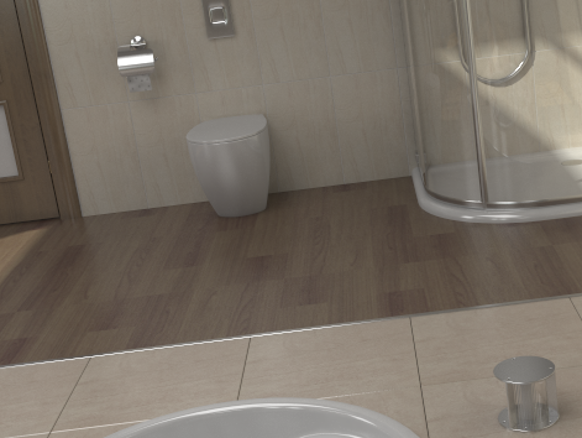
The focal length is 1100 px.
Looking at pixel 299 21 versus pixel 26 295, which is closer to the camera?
pixel 26 295

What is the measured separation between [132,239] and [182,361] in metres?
1.42

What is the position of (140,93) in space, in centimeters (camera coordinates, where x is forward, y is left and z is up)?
(496, 67, 56)

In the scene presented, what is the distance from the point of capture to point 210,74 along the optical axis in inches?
194

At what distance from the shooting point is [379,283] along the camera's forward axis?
3.72m

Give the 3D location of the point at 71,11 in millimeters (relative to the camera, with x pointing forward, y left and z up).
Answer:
(4877, 955, 904)

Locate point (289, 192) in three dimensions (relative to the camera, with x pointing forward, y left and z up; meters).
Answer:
(5.04, 0.00, 0.12)

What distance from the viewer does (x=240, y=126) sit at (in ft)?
15.4

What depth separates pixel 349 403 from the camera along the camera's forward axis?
2.84 meters

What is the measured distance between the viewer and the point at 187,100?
16.3ft

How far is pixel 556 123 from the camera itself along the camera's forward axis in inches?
159

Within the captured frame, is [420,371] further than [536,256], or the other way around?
[536,256]

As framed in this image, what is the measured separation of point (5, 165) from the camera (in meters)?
5.12

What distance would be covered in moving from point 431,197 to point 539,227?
21.9 inches

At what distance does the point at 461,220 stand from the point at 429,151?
1.08 feet

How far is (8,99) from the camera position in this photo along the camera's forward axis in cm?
502

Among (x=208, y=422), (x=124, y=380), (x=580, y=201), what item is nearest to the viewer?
(x=208, y=422)

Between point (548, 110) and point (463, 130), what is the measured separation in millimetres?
334

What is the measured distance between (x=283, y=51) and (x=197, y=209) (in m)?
0.81

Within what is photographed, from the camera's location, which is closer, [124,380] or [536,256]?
[124,380]

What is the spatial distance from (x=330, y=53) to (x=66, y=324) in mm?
1797

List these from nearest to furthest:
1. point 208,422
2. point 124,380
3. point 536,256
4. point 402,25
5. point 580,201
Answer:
1. point 208,422
2. point 124,380
3. point 536,256
4. point 580,201
5. point 402,25

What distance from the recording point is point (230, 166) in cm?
454
